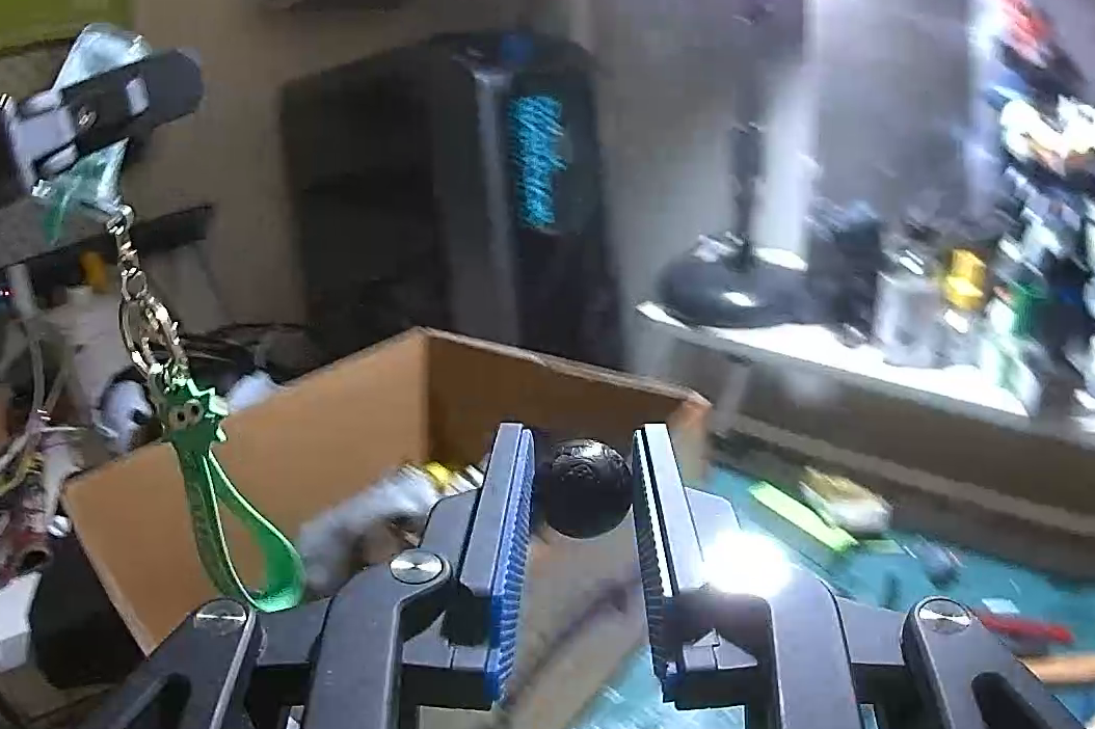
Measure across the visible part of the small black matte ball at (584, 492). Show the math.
Actual span: about 1.9 cm
Opposite edges: (584, 439), (584, 539)
Span in the image = 539 - 439 = 100 px
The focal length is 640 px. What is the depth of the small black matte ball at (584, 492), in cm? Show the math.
Depth = focal length * actual span / span in the image = 640 * 1.9 / 100 = 12.2 cm
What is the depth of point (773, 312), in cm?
54.7
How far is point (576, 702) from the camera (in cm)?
31.6
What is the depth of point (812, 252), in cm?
51.8
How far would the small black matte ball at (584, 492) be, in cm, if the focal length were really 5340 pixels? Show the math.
Depth = focal length * actual span / span in the image = 5340 * 1.9 / 100 = 101.5 cm
